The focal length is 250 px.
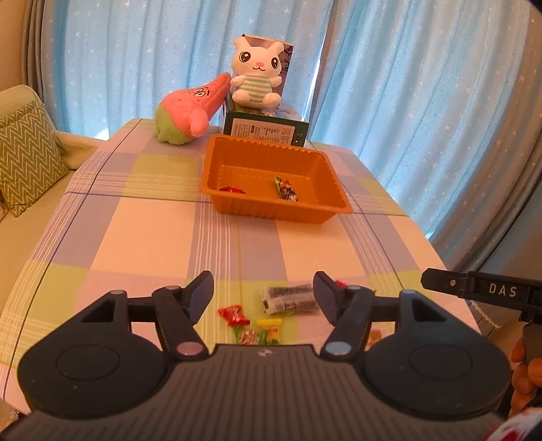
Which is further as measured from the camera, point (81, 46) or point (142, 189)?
point (81, 46)

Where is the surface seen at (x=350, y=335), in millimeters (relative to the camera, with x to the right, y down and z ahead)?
(25, 35, 65)

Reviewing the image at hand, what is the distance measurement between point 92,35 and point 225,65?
67.6 centimetres

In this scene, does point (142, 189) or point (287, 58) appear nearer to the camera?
point (142, 189)

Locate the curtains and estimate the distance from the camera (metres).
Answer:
(407,102), 0.768 metres

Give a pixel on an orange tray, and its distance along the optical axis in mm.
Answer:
(281, 210), 441 mm

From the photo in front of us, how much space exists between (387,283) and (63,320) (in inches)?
19.73

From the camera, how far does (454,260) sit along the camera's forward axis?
110.5cm

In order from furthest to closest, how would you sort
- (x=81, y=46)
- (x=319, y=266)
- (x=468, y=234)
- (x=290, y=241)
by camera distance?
(x=468, y=234) → (x=81, y=46) → (x=290, y=241) → (x=319, y=266)

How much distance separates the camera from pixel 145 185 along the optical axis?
1.512 feet

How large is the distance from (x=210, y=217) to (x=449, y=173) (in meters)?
1.00

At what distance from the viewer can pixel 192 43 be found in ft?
2.44

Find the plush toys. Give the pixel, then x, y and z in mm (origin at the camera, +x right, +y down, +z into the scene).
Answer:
(256, 73), at (-21, -325, 523)

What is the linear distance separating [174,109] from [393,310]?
631mm

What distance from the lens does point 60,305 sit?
23.3 cm

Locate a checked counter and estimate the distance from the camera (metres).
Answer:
(136,221), 0.387 metres

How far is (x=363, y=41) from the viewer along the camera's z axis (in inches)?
27.56

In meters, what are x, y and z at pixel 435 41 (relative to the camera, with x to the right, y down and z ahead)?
(0.609, -0.618, 0.589)

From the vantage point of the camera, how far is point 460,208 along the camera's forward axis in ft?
3.33

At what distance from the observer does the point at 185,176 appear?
51.5cm

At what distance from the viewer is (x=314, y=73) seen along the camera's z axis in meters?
0.74
